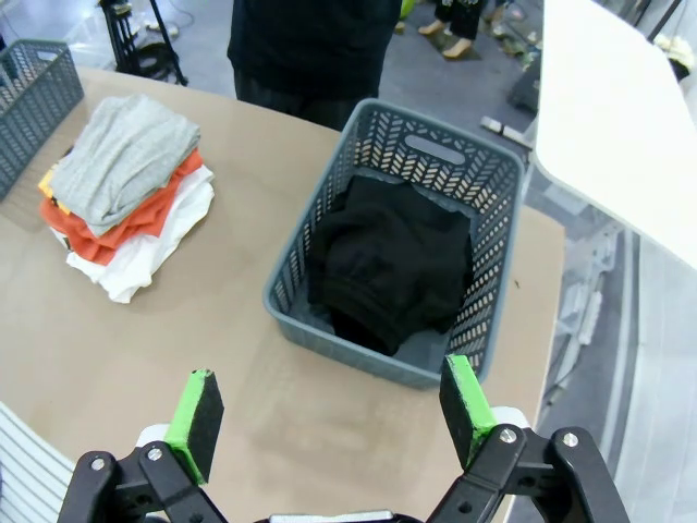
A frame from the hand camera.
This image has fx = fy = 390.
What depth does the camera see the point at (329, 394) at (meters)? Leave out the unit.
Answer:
0.446
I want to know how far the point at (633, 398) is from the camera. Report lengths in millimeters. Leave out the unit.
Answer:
1317
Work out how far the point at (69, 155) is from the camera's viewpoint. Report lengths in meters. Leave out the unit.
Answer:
0.407
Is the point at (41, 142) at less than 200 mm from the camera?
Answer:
No
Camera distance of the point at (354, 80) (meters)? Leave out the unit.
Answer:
0.716
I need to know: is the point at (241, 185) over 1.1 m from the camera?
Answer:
No
